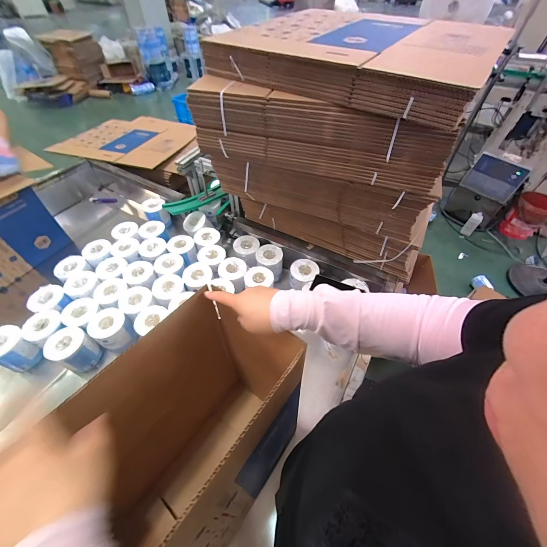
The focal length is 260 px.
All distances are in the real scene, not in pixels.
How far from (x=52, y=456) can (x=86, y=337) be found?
0.578m

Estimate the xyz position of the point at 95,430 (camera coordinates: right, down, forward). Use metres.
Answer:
(-0.189, 0.167, 0.274)

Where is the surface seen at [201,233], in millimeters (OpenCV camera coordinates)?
(-268, -151, 966)

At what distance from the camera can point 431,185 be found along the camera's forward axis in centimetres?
56.9

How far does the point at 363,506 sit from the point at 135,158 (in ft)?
4.843

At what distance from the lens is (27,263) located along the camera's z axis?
98.8 centimetres

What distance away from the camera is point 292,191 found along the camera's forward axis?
724mm

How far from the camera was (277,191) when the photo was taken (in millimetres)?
750

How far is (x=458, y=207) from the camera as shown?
2287 millimetres

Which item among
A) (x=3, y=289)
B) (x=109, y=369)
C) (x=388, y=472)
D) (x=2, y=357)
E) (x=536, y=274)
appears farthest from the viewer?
(x=536, y=274)

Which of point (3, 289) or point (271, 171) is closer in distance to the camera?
point (271, 171)

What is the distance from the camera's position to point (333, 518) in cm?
19.2

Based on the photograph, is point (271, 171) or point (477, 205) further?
point (477, 205)

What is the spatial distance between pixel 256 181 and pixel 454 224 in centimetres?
225.2

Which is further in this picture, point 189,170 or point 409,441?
point 189,170

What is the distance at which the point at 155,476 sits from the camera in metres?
0.581

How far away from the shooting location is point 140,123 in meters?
1.558

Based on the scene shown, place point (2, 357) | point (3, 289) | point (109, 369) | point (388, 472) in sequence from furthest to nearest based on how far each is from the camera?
point (3, 289) > point (2, 357) > point (109, 369) > point (388, 472)

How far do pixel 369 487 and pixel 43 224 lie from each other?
49.97 inches

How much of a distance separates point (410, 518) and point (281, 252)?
2.535 feet

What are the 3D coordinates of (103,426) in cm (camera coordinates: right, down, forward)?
(-18.6, 16.7, 28.1)

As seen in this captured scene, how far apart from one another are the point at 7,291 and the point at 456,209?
3018mm

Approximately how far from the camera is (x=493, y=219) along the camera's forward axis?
224.0 cm
